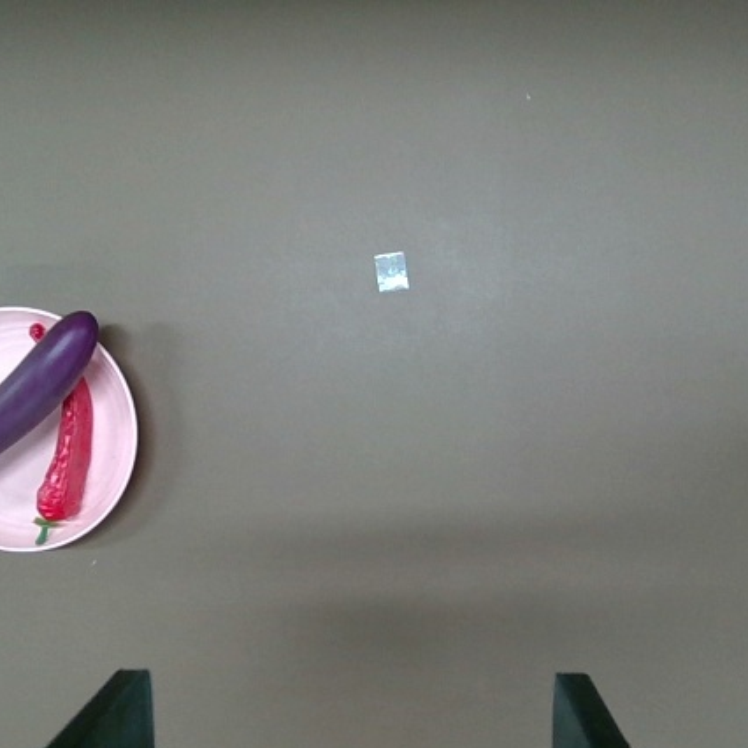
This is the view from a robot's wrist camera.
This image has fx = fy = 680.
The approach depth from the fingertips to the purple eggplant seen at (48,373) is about 35 centimeters.
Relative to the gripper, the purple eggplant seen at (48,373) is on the left.
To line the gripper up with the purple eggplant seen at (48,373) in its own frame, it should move 25 centimeters left and 7 centimeters up.
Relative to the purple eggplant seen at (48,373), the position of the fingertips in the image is lower.
